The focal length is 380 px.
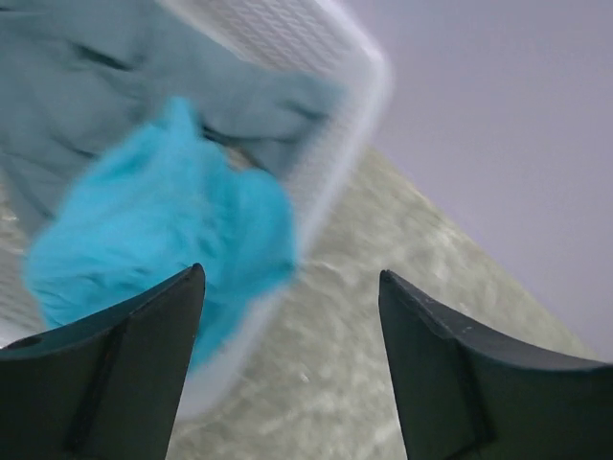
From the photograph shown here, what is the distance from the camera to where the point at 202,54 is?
31.7cm

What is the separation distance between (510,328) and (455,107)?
1.185ft

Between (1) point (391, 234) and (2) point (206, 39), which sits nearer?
(2) point (206, 39)

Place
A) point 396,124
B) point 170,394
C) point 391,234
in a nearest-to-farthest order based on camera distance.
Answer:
point 170,394 < point 396,124 < point 391,234

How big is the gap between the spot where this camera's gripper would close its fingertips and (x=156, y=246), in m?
0.138

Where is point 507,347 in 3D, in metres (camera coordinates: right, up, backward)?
(0.041, -0.023, -0.075)

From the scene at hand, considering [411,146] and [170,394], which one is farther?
[411,146]

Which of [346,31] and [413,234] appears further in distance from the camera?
[413,234]

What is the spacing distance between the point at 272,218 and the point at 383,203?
20.3 centimetres

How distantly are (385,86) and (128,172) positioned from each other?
0.762ft

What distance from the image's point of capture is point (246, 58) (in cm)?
36.2

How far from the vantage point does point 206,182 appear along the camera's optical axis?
29.3 cm

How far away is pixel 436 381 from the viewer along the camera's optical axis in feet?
0.280

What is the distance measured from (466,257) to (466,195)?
0.345 ft

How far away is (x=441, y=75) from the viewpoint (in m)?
0.336

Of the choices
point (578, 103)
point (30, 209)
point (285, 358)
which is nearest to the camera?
point (30, 209)

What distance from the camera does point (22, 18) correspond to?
22.6 centimetres

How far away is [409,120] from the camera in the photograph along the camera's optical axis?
40.0 cm

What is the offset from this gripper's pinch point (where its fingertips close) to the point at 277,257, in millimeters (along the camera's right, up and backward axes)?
(-14, 0, -118)

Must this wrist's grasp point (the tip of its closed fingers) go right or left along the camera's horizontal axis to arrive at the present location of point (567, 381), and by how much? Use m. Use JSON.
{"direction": "right", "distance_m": 0.037}

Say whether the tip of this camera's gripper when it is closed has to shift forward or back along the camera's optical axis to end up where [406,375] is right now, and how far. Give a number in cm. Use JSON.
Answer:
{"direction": "back", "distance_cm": 3.9}

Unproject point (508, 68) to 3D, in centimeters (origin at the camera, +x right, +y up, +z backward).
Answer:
(16.4, 13.3, -30.0)

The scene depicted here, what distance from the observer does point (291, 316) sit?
1.292ft

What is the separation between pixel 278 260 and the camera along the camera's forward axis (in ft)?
0.870

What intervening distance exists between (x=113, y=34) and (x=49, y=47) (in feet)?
0.133

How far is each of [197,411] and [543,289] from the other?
1.733 ft

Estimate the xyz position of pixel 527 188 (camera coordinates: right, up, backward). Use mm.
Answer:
(239, 47, -399)
